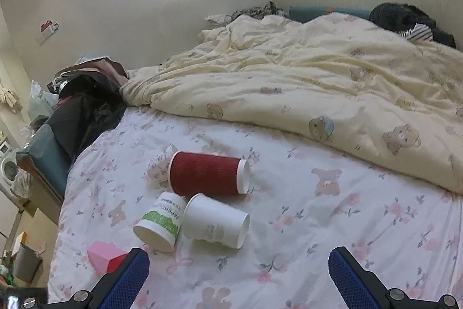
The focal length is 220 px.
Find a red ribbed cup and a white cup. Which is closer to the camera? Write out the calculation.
Red ribbed cup: at (192, 173), depth ≈ 35.1 cm
White cup: at (211, 220), depth ≈ 28.2 cm
Compare the depths: 28.2 < 35.1
Closer to the camera: white cup
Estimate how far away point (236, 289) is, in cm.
26.1
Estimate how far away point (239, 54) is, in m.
0.759
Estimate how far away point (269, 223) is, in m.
0.316
